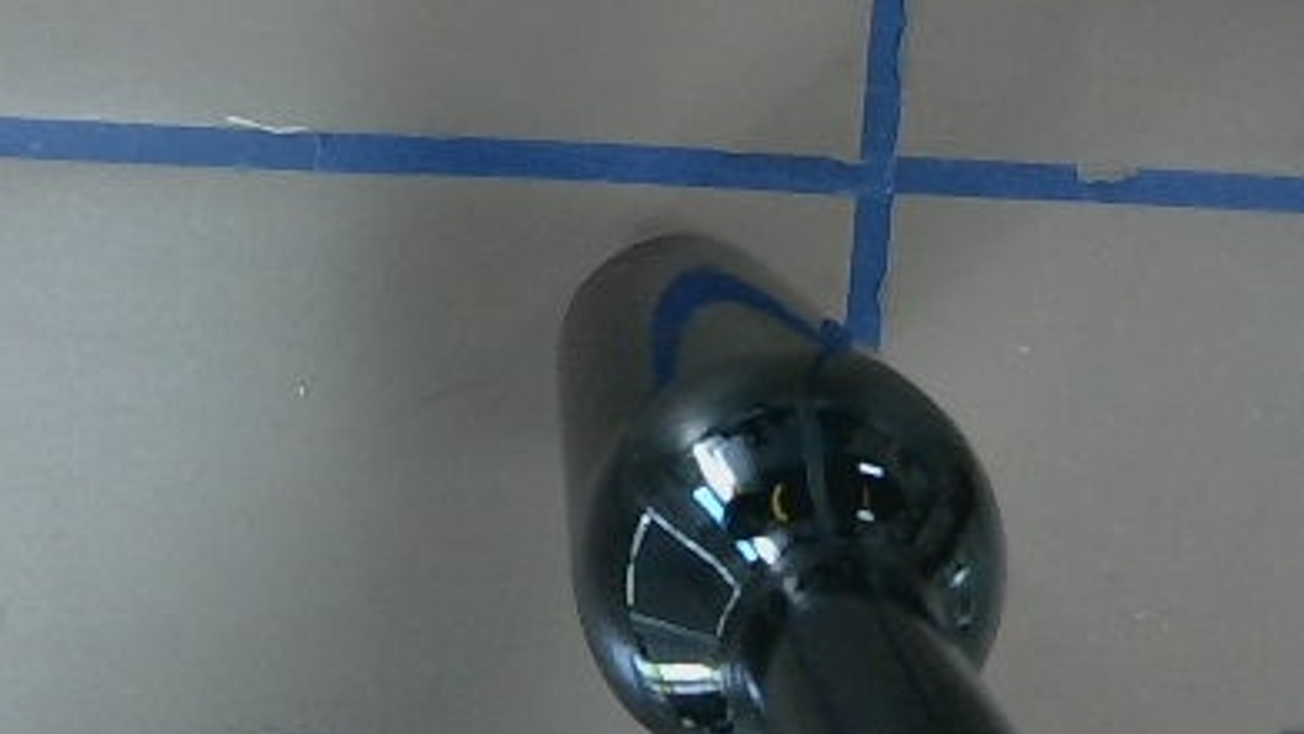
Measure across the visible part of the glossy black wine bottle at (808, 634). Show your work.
True size ≈ 6.6 cm
Endpoints: (615, 690), (1000, 579)
Size in the image = sqrt((1000 - 615)^2 + (690 - 579)^2) = 401 px
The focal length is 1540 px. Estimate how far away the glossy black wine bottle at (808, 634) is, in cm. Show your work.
Distance from the camera = focal length * true size / size in the image = 1540 * 6.6 / 401 = 25.3 cm
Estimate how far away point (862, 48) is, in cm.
39.8
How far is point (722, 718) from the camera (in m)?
0.240
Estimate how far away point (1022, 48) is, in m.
0.402
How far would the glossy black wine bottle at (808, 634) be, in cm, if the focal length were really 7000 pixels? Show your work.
Distance from the camera = focal length * true size / size in the image = 7000 * 6.6 / 401 = 115.2 cm
